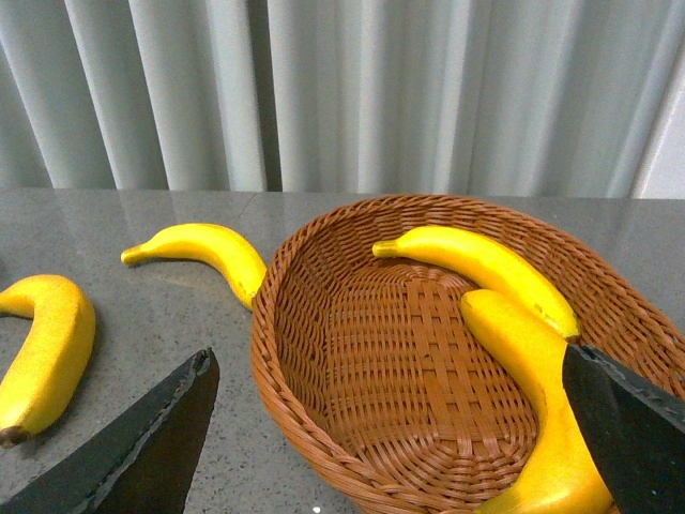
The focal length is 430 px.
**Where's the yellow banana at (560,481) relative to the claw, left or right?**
right

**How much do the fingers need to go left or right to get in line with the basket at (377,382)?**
right: 15 mm

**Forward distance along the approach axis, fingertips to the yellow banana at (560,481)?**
37 mm

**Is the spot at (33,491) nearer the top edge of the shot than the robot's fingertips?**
no

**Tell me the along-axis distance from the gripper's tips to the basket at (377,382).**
135 mm

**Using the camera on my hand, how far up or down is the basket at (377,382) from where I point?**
down: 147 mm

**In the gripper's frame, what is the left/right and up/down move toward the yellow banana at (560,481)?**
right: 88 mm, down: 107 mm

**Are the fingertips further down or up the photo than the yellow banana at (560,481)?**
up

